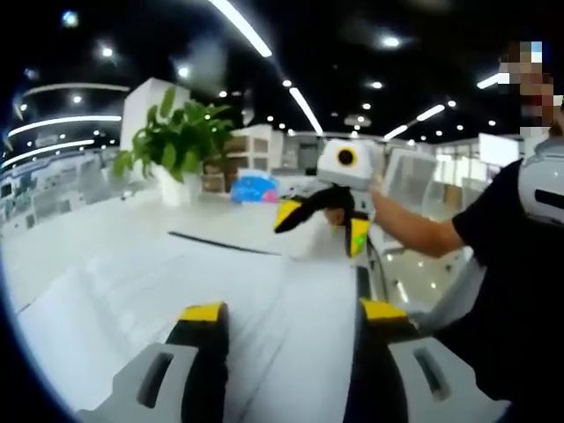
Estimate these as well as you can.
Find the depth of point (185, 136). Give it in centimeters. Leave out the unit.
39.2
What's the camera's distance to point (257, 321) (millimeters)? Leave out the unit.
124
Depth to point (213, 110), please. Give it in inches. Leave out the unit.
18.6
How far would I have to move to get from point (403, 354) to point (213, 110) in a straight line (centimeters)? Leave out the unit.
62.9
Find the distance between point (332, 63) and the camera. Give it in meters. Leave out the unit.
2.422
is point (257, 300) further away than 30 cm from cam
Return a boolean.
False
